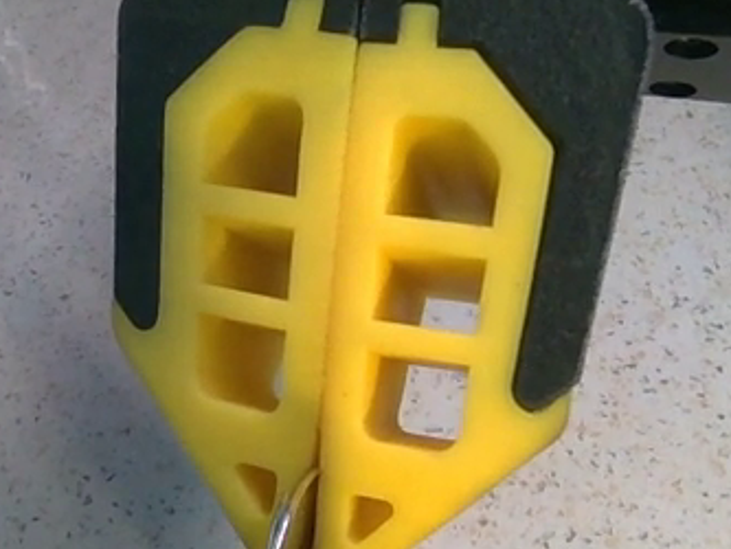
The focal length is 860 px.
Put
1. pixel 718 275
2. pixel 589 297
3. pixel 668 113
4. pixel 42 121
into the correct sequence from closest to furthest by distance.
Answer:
pixel 589 297
pixel 718 275
pixel 668 113
pixel 42 121

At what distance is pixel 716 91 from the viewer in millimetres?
129

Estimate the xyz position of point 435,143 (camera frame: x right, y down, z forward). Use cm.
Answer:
(0.7, -1.3, 8.7)

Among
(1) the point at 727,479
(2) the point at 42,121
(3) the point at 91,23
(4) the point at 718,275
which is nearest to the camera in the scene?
(1) the point at 727,479

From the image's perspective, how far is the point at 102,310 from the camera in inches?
14.84

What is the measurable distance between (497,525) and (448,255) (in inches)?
8.84

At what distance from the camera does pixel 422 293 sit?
9.7 centimetres

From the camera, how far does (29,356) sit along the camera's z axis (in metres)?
0.363

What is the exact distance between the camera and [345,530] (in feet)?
0.305

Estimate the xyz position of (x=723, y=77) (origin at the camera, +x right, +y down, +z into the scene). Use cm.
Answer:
(4.9, -2.7, 12.5)

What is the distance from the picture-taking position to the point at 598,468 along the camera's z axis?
0.300 metres

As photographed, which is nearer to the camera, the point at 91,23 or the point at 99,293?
the point at 99,293

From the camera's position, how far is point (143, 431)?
0.330m

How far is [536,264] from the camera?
8.3 cm

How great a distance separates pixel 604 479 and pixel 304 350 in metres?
0.233

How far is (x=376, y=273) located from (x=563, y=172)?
20 millimetres

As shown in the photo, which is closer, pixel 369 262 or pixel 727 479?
pixel 369 262

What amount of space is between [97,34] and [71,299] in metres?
0.233

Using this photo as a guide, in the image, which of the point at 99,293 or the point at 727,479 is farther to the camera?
the point at 99,293

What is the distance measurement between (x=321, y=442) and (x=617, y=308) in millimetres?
271

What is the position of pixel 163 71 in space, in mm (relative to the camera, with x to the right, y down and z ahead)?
(-21, -21, 87)

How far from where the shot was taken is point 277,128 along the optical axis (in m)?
0.091

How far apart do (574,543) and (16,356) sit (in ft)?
0.791
